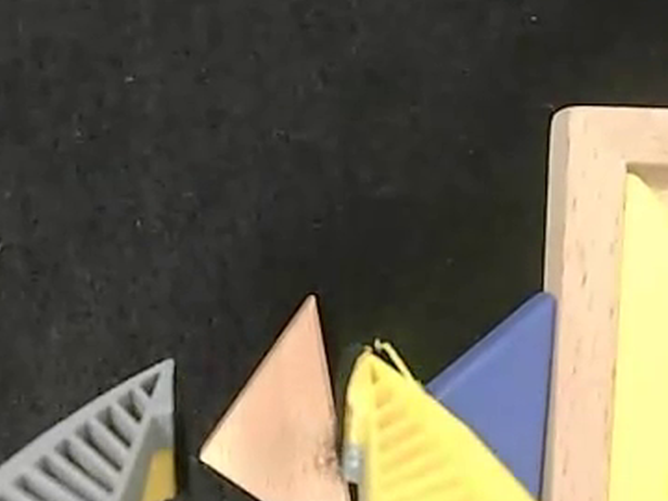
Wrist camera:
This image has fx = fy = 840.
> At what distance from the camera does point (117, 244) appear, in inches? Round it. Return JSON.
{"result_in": 6}
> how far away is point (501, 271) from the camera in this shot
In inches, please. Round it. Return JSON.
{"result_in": 6}
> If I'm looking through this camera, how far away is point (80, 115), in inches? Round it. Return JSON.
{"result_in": 6}
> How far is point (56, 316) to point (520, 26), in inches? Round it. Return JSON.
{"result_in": 4}
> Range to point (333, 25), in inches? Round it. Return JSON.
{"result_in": 6}
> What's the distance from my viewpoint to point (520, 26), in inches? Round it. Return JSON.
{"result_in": 6}
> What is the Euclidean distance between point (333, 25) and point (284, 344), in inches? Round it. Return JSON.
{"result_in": 2}
